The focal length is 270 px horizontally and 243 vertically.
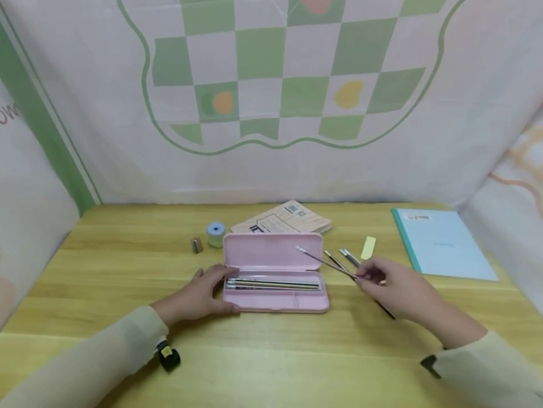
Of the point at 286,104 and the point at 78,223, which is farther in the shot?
the point at 78,223

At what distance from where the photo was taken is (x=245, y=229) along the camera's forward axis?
0.689 m

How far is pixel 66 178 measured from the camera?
2.021 ft

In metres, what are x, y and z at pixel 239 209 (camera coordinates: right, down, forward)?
(-0.093, 0.017, 0.772)

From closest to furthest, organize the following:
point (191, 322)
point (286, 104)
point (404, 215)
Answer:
point (191, 322), point (286, 104), point (404, 215)

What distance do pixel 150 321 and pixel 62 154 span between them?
0.507 m

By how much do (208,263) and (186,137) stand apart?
32.3cm

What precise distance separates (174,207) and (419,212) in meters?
0.650

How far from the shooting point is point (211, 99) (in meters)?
0.529

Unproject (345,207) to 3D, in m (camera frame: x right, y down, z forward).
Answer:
(0.199, 0.009, 0.796)

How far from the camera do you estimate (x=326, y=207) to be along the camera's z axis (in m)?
0.790

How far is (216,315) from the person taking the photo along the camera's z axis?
0.515 metres

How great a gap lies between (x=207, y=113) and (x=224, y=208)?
1.024 feet

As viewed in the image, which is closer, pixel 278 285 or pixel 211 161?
pixel 278 285

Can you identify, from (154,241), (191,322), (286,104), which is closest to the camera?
(191,322)

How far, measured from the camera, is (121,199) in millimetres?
723

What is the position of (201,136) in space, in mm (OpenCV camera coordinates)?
(-157, -168, 589)

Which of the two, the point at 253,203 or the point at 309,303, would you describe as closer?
the point at 309,303

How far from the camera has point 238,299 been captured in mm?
526

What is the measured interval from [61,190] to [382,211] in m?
0.824

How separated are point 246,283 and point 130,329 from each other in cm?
24.9

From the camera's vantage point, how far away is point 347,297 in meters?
0.566

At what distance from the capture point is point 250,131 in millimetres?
593
